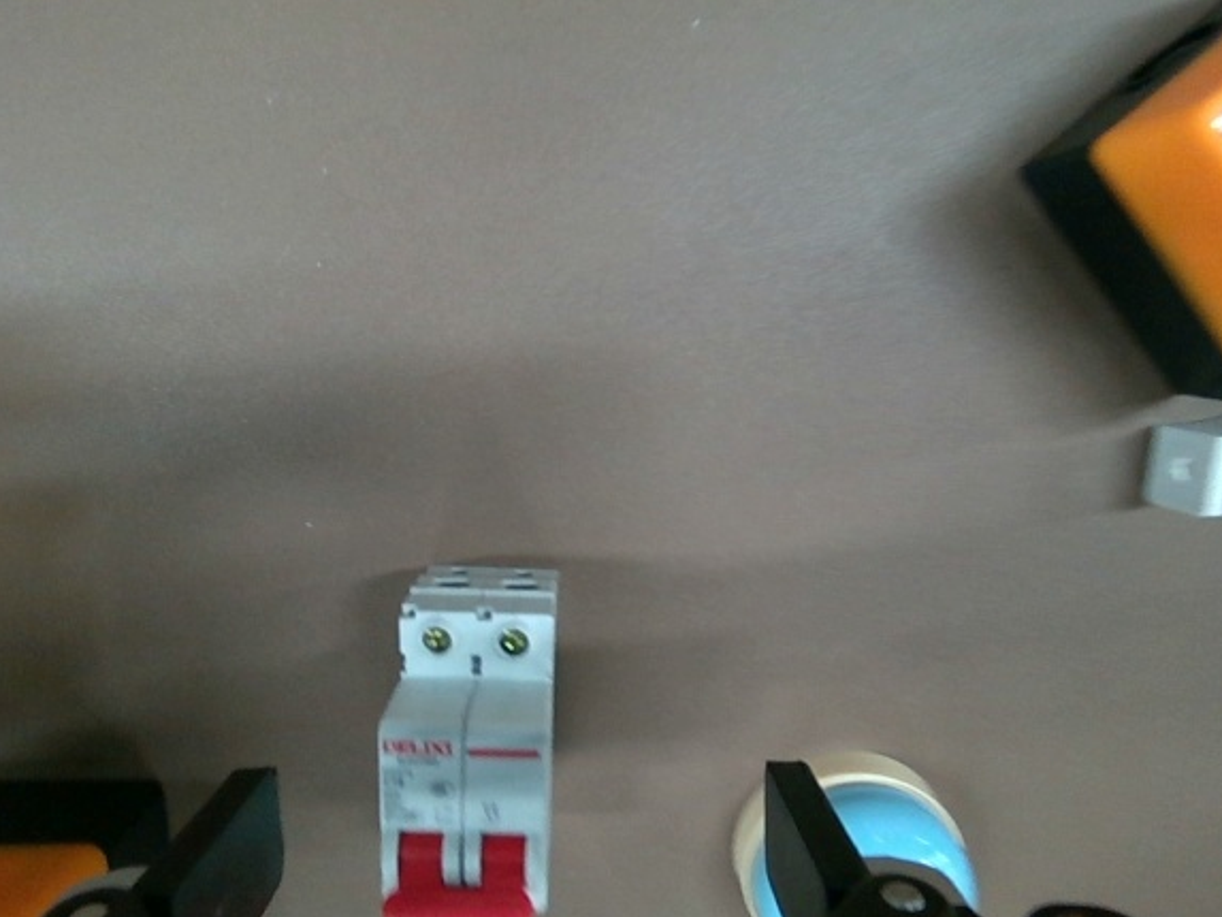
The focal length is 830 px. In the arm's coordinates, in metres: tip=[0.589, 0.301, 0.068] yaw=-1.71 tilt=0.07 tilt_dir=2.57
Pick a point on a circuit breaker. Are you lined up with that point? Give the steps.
Circuit breaker: at (468, 764)
Spot straight below the gripper: (526, 754)
Offset right in the image ≈ -0.013 m
Offset up in the image ≈ -0.002 m
Image right, in the arm's axes = (cos(yaw), sin(yaw)) = (cos(-1.71), sin(-1.71)) = (-0.139, -0.990)
Image up, in the arm's axes = (-sin(yaw), cos(yaw)) = (0.990, -0.139)
Move = offset right × image right + offset up × image up = -0.013 × (-0.139, -0.990) + (-0.002) × (0.990, -0.139) = (0.000, 0.013) m
Goal = tip + move = (0.589, 0.301) + (0.000, 0.013) = (0.589, 0.314) m
Length of the move = √(0.000² + 0.013²) = 0.013 m
Lined up (within 0.02 m)? 0.013 < 0.02, so yes
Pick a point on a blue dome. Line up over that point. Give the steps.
Blue dome: at (892, 828)
Spot straight below the gripper: (526, 754)
Offset right in the image ≈ 0.092 m
Offset up in the image ≈ -0.043 m
Image right, in the arm's axes = (cos(yaw), sin(yaw)) = (cos(-1.71), sin(-1.71)) = (-0.139, -0.990)
Image up, in the arm's axes = (-sin(yaw), cos(yaw)) = (0.990, -0.139)
Move = offset right × image right + offset up × image up = 0.092 × (-0.139, -0.990) + (-0.043) × (0.990, -0.139) = (-0.055, -0.085) m
Goal = tip + move = (0.589, 0.301) + (-0.055, -0.085) = (0.534, 0.216) m
Length of the move = √((-0.055)² + (-0.085)²) = 0.101 m
Already lined up (within 0.02 m)? 0.101 ≥ 0.02, so no
